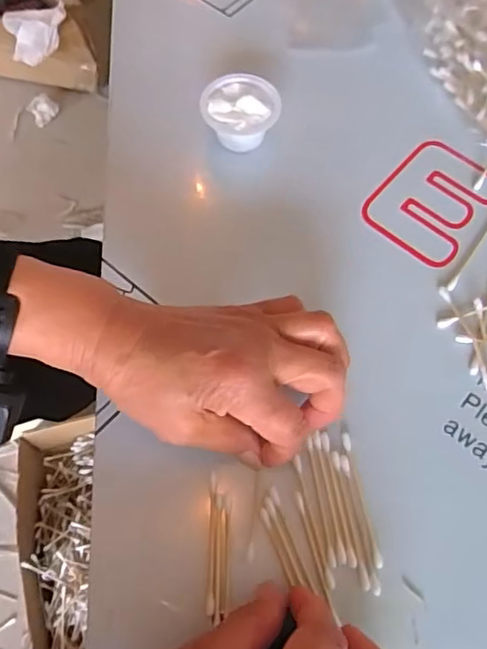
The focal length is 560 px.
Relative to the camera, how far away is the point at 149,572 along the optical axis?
0.29 metres

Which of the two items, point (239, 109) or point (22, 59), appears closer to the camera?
point (239, 109)

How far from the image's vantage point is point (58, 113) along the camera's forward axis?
997 millimetres

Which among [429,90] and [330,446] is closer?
[330,446]

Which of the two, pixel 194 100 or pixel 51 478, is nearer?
pixel 194 100

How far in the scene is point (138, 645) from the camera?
27.6 centimetres

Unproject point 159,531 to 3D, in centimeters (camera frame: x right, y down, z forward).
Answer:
(-4.5, 11.2, 30.5)

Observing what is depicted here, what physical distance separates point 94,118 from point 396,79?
27.98 inches

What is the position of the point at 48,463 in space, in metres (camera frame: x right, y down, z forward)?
(-0.261, 0.187, 0.756)

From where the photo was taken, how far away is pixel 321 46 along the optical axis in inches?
17.56

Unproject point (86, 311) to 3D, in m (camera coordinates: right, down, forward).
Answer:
(-0.076, -0.006, 0.273)

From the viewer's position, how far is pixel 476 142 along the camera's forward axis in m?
0.40

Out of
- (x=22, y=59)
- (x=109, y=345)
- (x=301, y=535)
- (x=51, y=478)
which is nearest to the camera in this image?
(x=109, y=345)

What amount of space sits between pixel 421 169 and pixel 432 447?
19.6cm

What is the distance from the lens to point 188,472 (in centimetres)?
31.7

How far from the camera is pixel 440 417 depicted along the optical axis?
1.086ft

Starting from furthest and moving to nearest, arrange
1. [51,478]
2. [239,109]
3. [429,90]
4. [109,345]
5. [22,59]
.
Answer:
[22,59] > [51,478] > [429,90] > [239,109] > [109,345]

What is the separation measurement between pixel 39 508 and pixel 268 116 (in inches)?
22.48

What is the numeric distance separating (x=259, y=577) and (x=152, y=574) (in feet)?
0.18

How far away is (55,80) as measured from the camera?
1.02 meters

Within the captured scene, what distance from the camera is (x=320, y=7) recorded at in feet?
1.51

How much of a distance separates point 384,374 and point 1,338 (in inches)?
8.57

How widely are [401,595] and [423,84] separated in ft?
1.16
